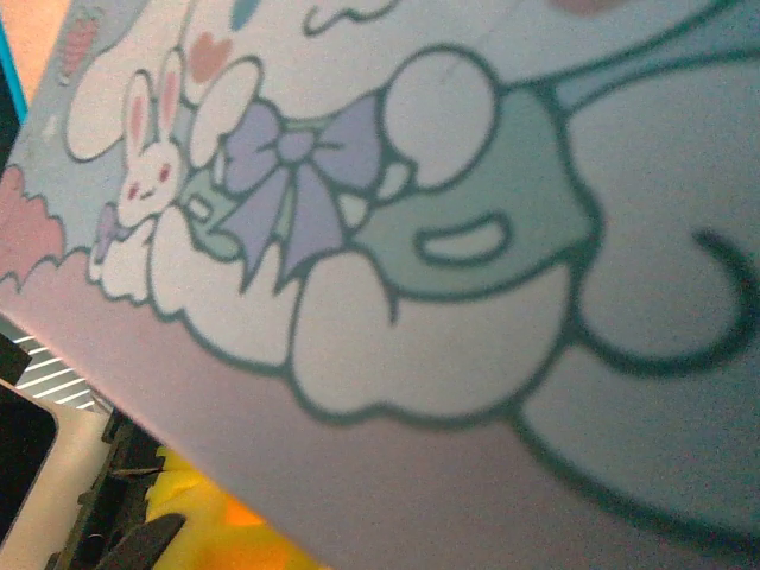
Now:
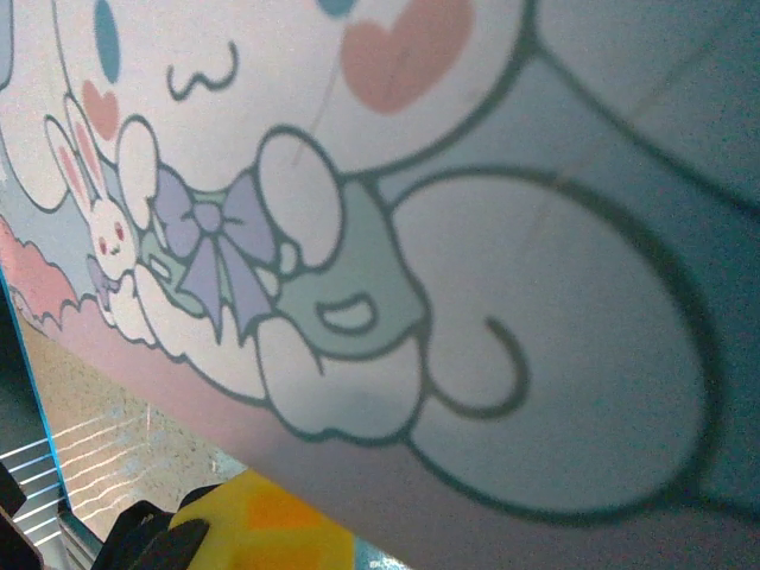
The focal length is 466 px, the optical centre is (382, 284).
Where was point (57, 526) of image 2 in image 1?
[89, 398]
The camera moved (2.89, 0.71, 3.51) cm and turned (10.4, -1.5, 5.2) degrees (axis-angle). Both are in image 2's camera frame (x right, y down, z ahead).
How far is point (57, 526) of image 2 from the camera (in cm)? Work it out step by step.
Same point in image 1: (89, 398)
Lens distortion: small
With the camera's turn undone = (89, 398) rotated by (-10.4, 1.5, -5.2) degrees = (102, 518)
Shift in x = 102 - 57 = 45 px
Pixels from centre = 102 - 382 = -280 px
Depth = (focal length × move right - pixels from centre × move ahead) / shift = (466 × 2.89 - (-280) × 3.51) / 45 = (1346.74 - (-982.8)) / 45 = 2329.54 / 45 = 51.8 cm
